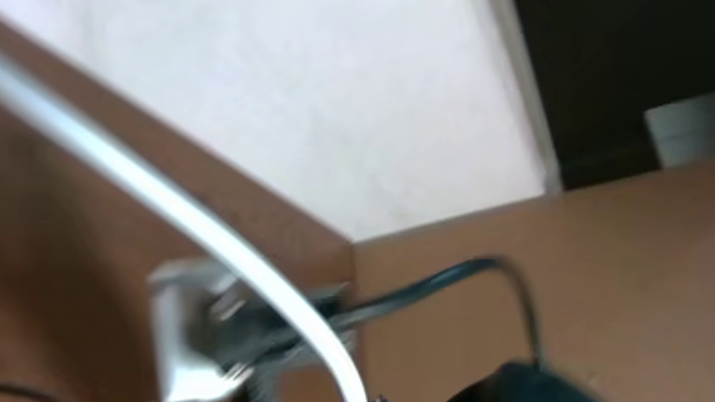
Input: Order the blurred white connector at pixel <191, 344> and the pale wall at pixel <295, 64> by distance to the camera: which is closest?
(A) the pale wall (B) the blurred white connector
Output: B
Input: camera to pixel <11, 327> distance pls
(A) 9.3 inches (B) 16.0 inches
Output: B
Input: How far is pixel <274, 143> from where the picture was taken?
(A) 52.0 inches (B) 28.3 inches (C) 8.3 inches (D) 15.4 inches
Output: B
